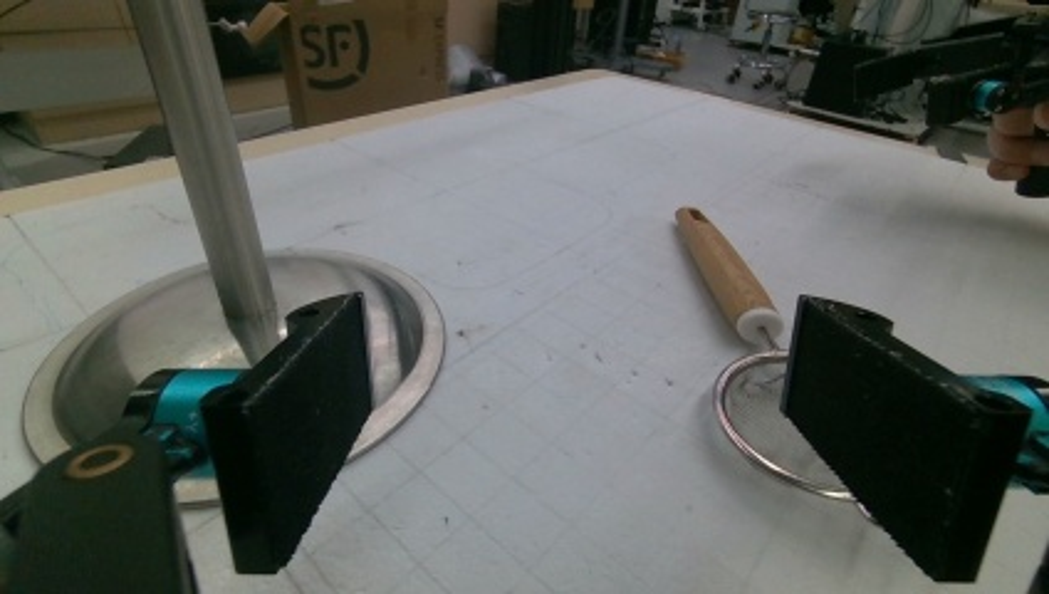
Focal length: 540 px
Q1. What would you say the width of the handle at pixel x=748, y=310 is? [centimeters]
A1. 2.2

